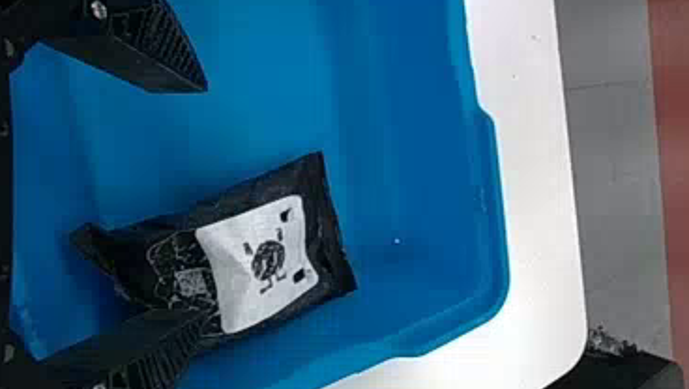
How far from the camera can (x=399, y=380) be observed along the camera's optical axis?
1.026ft

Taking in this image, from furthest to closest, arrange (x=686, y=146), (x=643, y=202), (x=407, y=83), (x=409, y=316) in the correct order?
(x=686, y=146)
(x=643, y=202)
(x=407, y=83)
(x=409, y=316)

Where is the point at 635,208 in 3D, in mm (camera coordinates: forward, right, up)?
(1804, 1322, -64)

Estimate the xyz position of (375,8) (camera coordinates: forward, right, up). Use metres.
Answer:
(0.267, 0.020, 0.123)

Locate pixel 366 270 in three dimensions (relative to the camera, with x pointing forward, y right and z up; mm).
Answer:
(276, 15, -52)

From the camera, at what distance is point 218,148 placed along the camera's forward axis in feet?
0.78

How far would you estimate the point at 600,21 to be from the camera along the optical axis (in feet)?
5.41

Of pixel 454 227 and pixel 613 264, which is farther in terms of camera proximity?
pixel 613 264

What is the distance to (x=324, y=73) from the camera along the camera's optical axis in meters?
0.27

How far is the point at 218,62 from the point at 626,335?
216.4cm

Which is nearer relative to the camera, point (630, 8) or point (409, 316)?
point (409, 316)

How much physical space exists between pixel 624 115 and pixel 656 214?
21.09 inches

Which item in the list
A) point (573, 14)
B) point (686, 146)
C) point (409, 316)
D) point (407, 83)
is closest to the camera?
point (409, 316)

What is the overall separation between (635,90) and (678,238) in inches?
33.80

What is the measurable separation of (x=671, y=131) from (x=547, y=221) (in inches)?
86.66

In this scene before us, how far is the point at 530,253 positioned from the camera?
0.37 meters

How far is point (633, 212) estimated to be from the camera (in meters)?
1.80

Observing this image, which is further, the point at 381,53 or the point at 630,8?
the point at 630,8

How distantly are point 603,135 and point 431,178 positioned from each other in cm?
177.6

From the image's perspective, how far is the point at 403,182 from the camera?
0.910 ft

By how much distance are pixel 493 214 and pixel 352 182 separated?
0.10 meters

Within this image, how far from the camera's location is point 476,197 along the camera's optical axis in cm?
23.8

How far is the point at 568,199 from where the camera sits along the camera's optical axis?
15.40 inches
